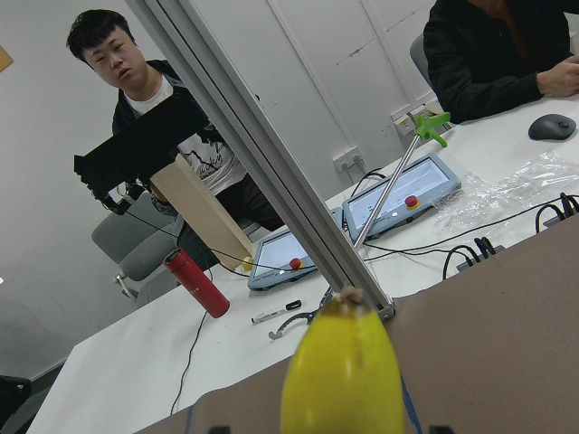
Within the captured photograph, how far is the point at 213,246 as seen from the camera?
132.5 centimetres

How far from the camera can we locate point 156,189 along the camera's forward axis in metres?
1.256

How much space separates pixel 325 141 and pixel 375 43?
1.993ft

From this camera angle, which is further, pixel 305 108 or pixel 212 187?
pixel 305 108

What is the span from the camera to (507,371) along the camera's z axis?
515mm

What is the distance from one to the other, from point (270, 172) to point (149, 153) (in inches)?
29.15

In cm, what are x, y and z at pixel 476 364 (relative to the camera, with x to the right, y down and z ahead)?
(24.2, 19.5, 54.5)

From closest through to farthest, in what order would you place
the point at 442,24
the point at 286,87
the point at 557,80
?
the point at 557,80 < the point at 442,24 < the point at 286,87

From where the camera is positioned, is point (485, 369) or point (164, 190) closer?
point (485, 369)

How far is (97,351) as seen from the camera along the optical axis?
1.464 meters

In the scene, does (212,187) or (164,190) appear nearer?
(164,190)

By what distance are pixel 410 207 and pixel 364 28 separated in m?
1.593

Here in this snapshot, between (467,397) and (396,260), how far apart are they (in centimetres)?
44.9

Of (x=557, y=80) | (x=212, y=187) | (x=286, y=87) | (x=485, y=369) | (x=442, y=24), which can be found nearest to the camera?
(x=485, y=369)

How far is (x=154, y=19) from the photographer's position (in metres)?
0.470

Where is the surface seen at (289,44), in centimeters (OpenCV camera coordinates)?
(-0.4, -93.0, 227.5)

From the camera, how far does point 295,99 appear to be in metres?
2.411

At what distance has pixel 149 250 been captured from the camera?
2482 millimetres

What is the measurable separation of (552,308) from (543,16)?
1002mm

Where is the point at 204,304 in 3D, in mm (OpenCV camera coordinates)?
(-242, 248, 1168)

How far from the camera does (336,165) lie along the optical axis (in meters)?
2.590

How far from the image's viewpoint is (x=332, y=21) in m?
2.236

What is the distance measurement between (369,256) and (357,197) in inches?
10.05
